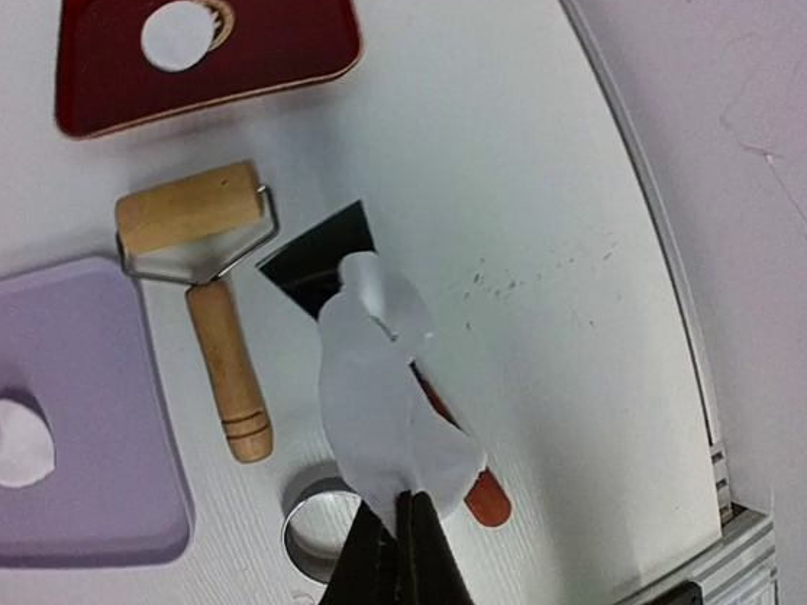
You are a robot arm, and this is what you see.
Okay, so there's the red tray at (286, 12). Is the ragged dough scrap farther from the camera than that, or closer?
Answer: Closer
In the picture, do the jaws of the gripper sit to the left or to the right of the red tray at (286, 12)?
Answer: Right
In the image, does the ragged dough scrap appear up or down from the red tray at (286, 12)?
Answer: Down
